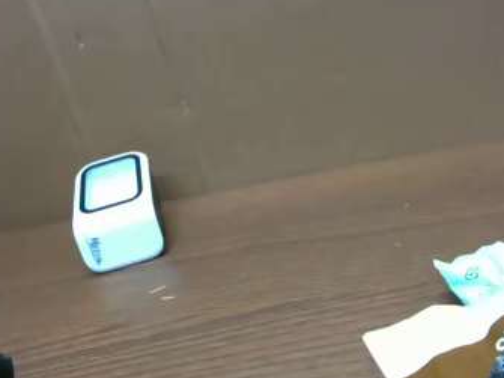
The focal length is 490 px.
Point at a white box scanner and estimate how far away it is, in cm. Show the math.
Position in the image: (118, 228)
Edges: (72, 223), (158, 201)
Apparent size = √((158 − 72)² + (223 − 201)²) = 89 px
Physical size ≈ 9.5 cm
Depth = focal length × physical size ÷ apparent size = 490 × 9.5 ÷ 89 = 52.3 cm
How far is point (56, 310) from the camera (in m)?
0.492
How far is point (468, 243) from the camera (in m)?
0.421
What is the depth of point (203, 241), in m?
0.545
